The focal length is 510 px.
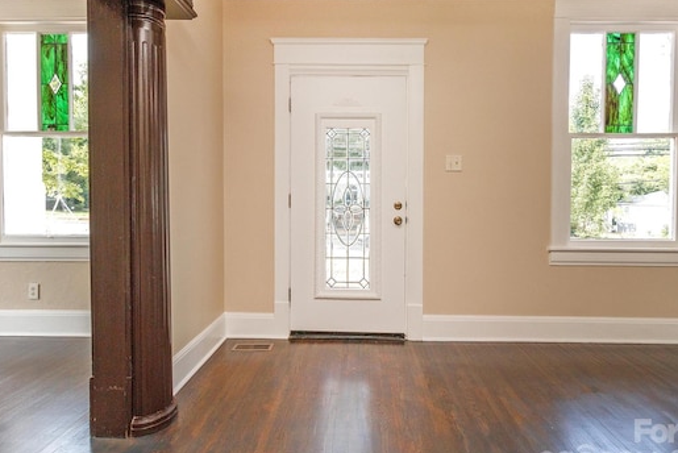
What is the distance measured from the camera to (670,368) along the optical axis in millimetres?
3162

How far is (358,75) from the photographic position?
12.1ft

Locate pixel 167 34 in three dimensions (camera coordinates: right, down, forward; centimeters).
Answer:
(-89, -99, 263)

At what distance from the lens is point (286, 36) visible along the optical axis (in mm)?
3677

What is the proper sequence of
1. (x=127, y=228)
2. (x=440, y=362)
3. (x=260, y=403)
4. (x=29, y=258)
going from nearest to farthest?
(x=127, y=228), (x=260, y=403), (x=440, y=362), (x=29, y=258)

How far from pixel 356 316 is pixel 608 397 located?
1.73 metres

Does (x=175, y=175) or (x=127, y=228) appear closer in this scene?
(x=127, y=228)

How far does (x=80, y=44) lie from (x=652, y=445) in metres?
4.43

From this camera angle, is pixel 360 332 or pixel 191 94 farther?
pixel 360 332

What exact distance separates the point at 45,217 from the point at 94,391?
218 cm

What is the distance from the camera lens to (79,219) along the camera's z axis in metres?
3.99

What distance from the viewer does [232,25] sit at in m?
3.70

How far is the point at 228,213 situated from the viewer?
3.79 m

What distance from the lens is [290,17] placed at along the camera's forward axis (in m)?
3.67

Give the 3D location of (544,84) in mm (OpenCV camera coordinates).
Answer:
(1481, -1021, 3612)

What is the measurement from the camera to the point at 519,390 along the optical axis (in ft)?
9.23

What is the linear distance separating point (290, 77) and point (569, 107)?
2.05 metres

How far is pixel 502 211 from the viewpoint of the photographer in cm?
369

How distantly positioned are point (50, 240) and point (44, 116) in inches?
37.3

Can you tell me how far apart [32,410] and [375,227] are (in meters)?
2.34

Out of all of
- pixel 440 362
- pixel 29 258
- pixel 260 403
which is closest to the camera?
pixel 260 403

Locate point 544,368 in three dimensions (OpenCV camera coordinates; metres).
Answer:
(1.28, 0.88, 3.17)

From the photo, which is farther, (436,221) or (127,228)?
(436,221)
